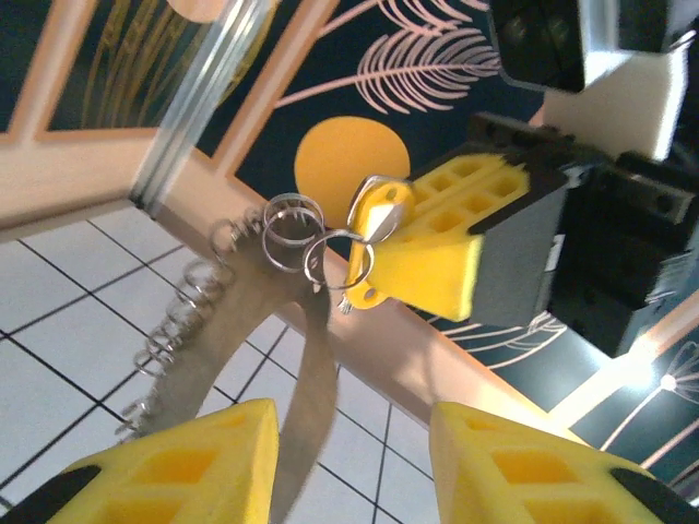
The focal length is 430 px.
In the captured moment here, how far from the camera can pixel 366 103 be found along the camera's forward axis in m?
0.625

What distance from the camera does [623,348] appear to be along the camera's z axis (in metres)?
0.156

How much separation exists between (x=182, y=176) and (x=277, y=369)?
0.364 metres

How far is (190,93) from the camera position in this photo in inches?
24.97

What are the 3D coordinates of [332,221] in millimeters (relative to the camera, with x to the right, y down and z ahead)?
(-24, -69, 691)

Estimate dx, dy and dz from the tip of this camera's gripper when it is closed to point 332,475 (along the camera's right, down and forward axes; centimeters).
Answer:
(-1.8, 20.5, 39.4)

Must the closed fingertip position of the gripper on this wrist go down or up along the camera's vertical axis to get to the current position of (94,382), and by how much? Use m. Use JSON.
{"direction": "down", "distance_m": 0.075}

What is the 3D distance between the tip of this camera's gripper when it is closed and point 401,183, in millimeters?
77

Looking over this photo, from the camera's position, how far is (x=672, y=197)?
5.34 inches

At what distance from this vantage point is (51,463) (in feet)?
1.073

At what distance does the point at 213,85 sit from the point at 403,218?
1.944 feet

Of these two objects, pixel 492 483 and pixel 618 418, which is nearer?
pixel 492 483

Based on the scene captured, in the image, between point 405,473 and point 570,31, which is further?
point 405,473

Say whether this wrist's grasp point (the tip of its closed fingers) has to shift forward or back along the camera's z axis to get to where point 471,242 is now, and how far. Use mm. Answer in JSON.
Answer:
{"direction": "forward", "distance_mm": 40}

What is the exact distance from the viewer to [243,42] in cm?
61.7

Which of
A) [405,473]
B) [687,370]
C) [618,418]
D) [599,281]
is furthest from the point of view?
[618,418]

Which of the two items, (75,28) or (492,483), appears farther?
(75,28)

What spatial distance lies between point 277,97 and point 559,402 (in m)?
0.670

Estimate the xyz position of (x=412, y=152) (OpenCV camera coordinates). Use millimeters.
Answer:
(95, -165, 636)

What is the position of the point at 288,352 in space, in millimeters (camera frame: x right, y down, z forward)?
(-83, 124, 612)

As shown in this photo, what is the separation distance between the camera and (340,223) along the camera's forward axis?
2.264 feet

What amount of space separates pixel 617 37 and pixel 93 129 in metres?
0.556

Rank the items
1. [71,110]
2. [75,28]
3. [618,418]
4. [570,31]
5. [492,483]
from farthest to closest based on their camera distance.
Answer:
[618,418]
[71,110]
[75,28]
[570,31]
[492,483]

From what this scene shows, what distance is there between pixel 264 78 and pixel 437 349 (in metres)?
0.509

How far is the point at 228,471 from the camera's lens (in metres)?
0.063

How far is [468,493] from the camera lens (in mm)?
68

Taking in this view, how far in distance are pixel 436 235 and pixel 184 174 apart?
65.5cm
